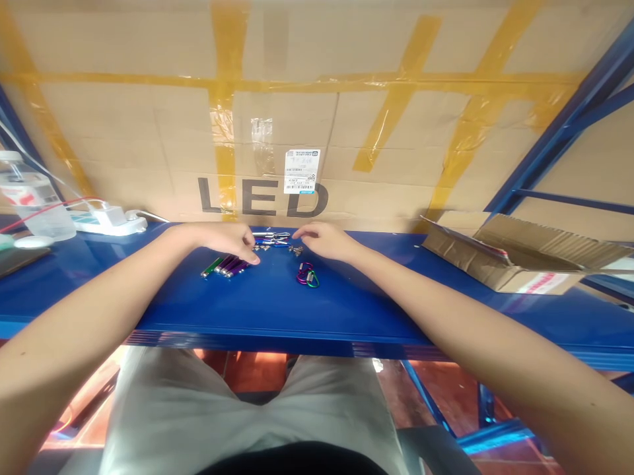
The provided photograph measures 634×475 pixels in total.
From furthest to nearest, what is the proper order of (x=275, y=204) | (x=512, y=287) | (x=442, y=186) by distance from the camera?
(x=442, y=186) > (x=275, y=204) > (x=512, y=287)

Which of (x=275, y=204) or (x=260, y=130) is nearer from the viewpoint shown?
(x=260, y=130)

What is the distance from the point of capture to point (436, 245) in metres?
0.53

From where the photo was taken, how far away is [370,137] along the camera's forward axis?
0.47 meters

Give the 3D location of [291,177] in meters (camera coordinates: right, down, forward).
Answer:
(-0.065, -0.192, 0.499)

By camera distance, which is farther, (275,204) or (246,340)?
(275,204)

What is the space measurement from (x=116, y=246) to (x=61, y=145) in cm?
31.9

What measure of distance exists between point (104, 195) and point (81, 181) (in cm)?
6.2

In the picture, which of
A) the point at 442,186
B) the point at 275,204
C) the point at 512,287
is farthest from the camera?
the point at 442,186

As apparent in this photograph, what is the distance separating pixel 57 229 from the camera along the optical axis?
0.33 metres

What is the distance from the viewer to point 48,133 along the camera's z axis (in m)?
0.32

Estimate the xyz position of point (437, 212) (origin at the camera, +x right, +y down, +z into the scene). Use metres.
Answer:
(0.298, -0.086, 0.635)

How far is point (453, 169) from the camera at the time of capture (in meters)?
0.57

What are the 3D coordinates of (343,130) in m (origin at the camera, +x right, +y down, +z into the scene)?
(0.048, -0.289, 0.453)

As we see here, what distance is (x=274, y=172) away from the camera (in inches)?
19.17

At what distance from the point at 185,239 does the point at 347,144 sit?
0.42 metres

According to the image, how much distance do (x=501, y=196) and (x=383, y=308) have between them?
1.693ft

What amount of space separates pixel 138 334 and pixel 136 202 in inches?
16.58

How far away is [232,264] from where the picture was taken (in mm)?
343

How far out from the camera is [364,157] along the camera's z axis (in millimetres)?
499

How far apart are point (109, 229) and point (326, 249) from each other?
0.47 meters

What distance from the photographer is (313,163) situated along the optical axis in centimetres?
48.6
